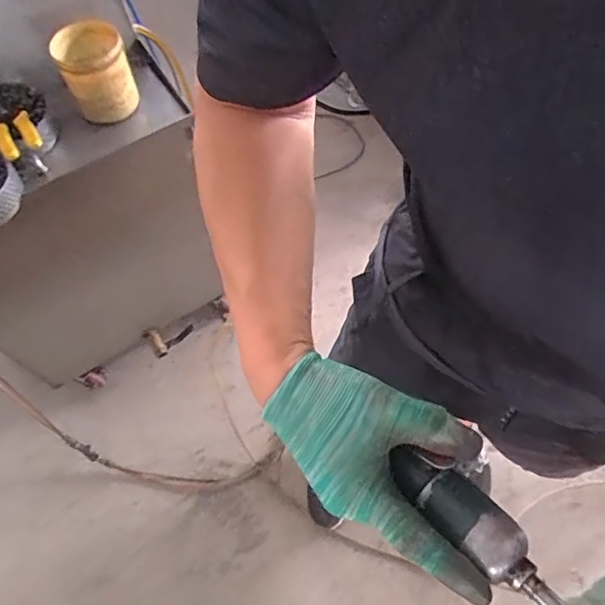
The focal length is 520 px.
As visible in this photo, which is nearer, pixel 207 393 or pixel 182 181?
pixel 182 181

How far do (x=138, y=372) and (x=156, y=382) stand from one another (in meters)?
0.053

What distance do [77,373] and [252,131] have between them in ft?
3.483

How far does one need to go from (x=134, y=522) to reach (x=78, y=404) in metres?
0.316

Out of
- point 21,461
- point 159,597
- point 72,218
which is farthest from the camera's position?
point 21,461

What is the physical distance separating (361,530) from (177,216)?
2.768 ft

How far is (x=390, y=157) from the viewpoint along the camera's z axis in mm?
1708

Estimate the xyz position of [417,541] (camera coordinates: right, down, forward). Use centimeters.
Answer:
(6.6, 13.6, 29.9)

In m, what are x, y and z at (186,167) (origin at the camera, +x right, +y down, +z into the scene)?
(-0.204, -0.236, 0.919)

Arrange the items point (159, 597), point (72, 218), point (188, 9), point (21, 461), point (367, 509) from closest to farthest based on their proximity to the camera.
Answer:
point (367, 509) → point (72, 218) → point (159, 597) → point (21, 461) → point (188, 9)

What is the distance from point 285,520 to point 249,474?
0.458ft

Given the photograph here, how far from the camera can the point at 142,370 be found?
53.12 inches

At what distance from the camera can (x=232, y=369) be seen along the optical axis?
138.3 centimetres

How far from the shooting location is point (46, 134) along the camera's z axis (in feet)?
2.565

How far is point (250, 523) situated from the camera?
124.1 cm

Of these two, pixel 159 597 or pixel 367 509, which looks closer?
pixel 367 509

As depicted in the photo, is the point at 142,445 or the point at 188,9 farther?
the point at 188,9

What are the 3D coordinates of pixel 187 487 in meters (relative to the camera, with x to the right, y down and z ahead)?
(-0.279, 0.449, 1.276)

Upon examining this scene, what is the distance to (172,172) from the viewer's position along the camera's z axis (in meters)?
0.896

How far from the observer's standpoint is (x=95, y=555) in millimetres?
1210

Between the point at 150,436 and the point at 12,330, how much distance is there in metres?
0.425

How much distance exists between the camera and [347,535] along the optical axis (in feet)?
4.067

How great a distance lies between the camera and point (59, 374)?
122.6 centimetres
